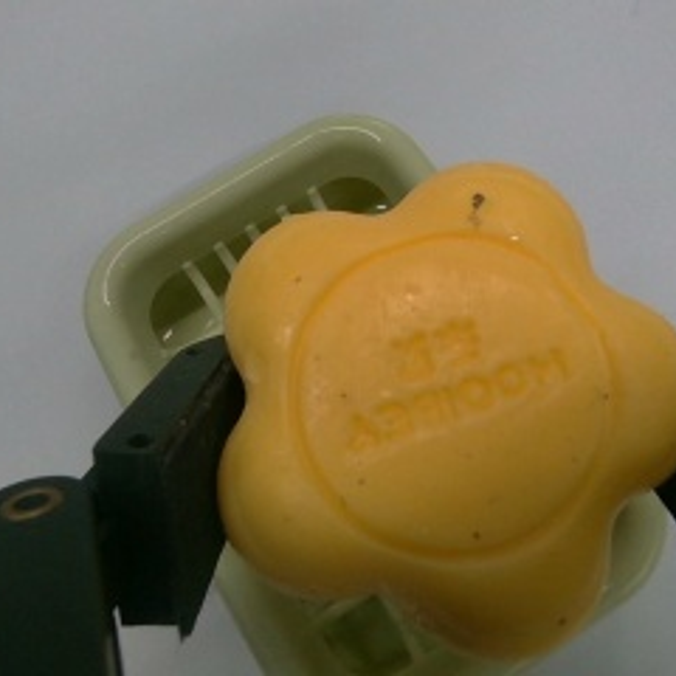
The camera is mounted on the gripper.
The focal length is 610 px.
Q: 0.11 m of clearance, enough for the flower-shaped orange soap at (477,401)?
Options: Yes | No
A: Yes
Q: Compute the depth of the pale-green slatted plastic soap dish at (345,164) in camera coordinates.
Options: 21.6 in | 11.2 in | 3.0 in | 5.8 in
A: 5.8 in
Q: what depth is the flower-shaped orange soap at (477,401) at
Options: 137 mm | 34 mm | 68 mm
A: 68 mm
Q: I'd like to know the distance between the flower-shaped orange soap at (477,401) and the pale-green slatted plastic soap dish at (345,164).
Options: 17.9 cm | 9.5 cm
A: 9.5 cm
